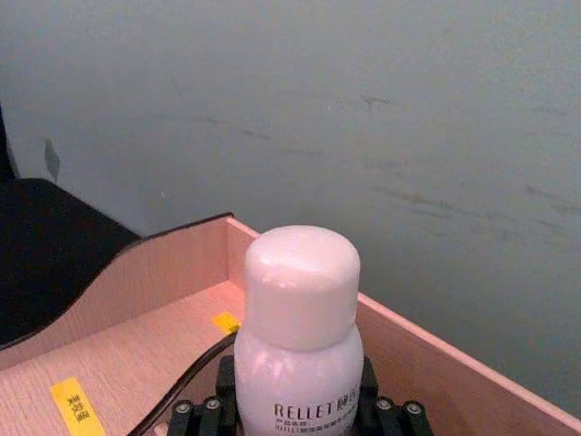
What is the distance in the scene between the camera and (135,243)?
10.97 inches

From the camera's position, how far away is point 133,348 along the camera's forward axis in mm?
265

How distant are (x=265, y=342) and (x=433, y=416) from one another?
13.6 centimetres

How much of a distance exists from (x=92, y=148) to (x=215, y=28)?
1.072 ft

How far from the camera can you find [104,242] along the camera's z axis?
565 mm

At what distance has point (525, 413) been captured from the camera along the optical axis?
0.17m

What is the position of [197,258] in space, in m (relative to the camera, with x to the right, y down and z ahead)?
(-0.068, 0.030, 0.312)

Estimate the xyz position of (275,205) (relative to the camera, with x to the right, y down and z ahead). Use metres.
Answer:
(-0.014, -0.010, 0.387)

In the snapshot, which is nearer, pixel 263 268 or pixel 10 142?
pixel 263 268

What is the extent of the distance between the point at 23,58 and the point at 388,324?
71.7cm

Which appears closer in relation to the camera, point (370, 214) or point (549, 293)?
point (549, 293)

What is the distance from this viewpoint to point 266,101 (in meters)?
0.35

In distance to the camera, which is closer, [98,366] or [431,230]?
[98,366]

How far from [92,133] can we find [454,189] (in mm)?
502

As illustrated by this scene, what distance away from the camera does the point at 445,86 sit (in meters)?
0.26

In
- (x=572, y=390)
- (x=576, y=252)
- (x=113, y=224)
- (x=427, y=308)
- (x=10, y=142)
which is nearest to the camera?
(x=576, y=252)

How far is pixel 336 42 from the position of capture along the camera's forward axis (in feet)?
0.97

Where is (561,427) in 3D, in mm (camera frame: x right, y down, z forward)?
(102, 79, 162)

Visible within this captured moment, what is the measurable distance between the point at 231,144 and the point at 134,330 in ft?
0.63

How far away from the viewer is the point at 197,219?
18.92 inches

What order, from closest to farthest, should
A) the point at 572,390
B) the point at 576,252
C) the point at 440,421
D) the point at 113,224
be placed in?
the point at 440,421
the point at 576,252
the point at 572,390
the point at 113,224

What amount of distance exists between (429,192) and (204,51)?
0.770 feet

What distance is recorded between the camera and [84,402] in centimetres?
22.5
